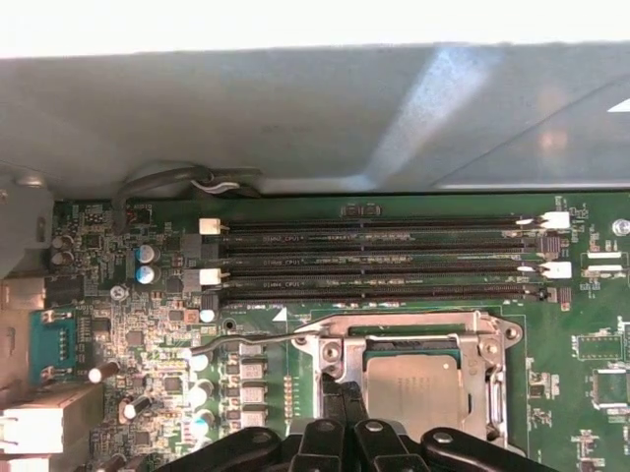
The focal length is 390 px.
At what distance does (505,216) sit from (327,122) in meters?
0.11

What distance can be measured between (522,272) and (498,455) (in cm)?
9.6

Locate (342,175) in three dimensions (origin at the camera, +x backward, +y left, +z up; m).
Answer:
(-0.157, -0.011, 0.026)

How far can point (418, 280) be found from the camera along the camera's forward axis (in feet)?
0.57

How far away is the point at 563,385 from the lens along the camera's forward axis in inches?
6.83

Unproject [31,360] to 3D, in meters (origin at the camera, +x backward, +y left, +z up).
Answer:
(-0.163, 0.120, -0.051)

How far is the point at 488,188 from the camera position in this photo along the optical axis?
0.562 feet

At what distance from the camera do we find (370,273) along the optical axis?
17.2 cm

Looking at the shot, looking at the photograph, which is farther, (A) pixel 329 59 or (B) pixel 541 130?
(B) pixel 541 130

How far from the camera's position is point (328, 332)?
172mm

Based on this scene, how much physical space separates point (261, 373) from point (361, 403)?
53mm

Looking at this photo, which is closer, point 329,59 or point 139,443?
point 329,59

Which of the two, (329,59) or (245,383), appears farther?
(245,383)

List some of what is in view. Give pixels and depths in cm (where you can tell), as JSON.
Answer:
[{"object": "grey case wall", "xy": [295, 117], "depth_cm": 9.2}, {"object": "chip", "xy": [413, 383], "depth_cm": 16.5}, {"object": "thin wire lever", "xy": [256, 339]}, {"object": "cover", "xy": [487, 364], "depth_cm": 17.0}]

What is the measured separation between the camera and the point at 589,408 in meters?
0.17

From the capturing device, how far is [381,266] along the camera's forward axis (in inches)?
6.79

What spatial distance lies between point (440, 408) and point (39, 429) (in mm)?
158

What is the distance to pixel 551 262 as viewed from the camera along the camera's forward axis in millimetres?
163
